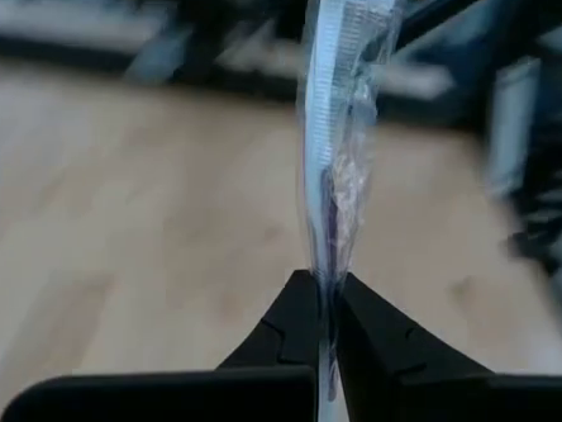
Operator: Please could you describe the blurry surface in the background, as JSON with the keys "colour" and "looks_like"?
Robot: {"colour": "light tan", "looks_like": "wood"}
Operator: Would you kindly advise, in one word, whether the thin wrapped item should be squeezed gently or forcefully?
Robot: Gently
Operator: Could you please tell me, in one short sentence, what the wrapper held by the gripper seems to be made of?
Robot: It seems to be made of thin, clear plastic.
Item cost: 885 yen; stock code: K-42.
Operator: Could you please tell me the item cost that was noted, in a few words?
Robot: 885 yen
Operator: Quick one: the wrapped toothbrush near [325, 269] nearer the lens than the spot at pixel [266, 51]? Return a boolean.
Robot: True
